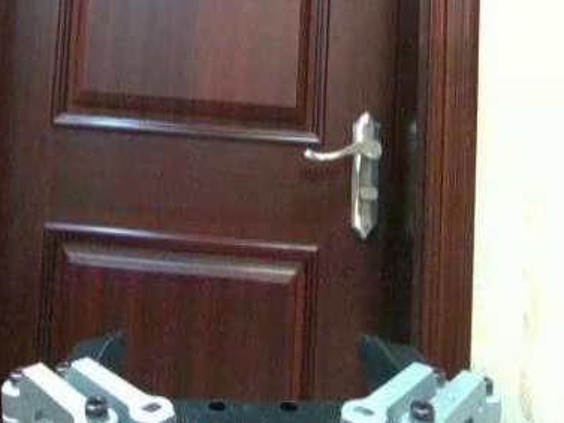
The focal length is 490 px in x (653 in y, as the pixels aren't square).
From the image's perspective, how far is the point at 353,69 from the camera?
0.809 metres

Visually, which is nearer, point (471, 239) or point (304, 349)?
point (471, 239)

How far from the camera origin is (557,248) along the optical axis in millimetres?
726

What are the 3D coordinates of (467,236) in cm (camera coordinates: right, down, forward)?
(24.7, 2.5, 69.4)

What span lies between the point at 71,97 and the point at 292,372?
0.494 meters

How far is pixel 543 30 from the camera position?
73.5 cm

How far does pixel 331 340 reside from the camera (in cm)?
79.5

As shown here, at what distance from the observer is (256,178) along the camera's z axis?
78.9 cm

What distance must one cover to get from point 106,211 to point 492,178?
1.904ft

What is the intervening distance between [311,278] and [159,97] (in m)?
0.333

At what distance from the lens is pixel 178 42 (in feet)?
2.568

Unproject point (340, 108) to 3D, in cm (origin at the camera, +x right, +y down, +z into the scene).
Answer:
(9.2, -12.7, 80.6)

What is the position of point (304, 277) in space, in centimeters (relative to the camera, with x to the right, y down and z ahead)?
(3.3, 7.9, 79.3)

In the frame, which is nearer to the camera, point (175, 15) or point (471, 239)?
point (471, 239)

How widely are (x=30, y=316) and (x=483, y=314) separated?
26.89 inches

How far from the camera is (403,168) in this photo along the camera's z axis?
30.61 inches

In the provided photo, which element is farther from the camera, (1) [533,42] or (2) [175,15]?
(2) [175,15]

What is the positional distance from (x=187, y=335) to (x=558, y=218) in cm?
55.4

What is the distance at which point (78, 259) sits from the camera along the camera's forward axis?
0.755 m

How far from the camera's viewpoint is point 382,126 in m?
0.809

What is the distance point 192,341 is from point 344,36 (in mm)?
448
